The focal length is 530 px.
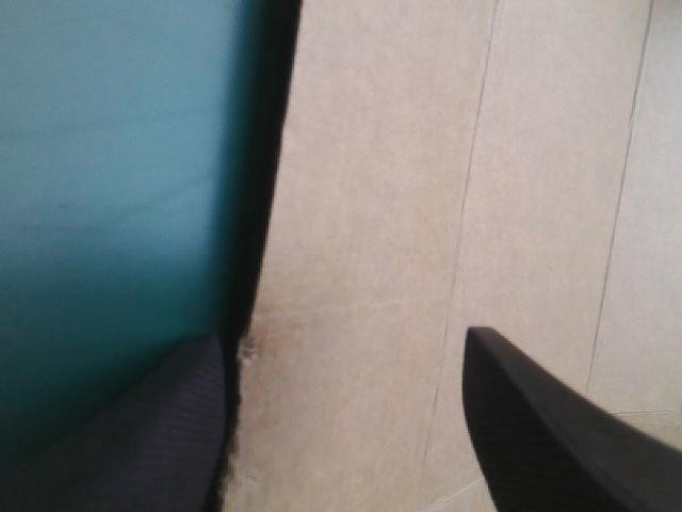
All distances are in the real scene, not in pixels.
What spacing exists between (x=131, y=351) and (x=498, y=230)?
156mm

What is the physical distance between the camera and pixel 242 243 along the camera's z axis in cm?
12.9

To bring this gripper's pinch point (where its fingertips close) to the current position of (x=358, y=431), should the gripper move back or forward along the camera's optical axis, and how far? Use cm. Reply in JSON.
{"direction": "forward", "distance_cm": 4.7}

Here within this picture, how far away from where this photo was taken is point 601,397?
1.057ft

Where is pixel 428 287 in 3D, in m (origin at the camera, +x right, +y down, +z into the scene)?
(0.033, 0.021, 0.187)

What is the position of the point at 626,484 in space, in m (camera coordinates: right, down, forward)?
(0.034, 0.030, 0.062)

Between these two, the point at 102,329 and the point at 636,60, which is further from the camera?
the point at 636,60

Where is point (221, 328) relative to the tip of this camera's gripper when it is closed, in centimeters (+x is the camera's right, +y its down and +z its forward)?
(-2.9, -0.8, 0.7)

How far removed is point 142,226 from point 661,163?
0.34 metres

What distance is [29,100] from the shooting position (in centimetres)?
9.3

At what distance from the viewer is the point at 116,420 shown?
0.08m

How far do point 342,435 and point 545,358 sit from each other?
14.8 cm

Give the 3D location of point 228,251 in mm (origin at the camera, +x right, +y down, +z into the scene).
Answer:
(-26, 5, 126)

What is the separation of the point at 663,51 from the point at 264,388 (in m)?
0.31

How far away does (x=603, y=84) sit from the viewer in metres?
0.28

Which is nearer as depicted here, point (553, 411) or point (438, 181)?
point (553, 411)

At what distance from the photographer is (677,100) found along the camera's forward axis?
338mm

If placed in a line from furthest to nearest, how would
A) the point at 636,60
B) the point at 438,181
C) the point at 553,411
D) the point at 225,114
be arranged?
the point at 636,60 > the point at 438,181 > the point at 225,114 > the point at 553,411

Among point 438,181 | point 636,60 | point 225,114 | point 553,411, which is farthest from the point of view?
point 636,60

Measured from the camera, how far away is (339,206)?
149 mm

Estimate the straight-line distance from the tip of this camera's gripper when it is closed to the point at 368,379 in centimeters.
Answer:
5.1

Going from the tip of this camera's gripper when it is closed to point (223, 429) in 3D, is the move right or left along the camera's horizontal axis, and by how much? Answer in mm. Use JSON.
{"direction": "left", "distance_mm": 27}

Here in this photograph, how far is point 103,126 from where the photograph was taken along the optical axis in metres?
0.10

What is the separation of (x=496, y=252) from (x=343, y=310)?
3.63 inches

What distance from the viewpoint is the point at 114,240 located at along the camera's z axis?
10.6cm

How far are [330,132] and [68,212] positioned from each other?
2.73 inches

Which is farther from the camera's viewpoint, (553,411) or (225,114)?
(225,114)
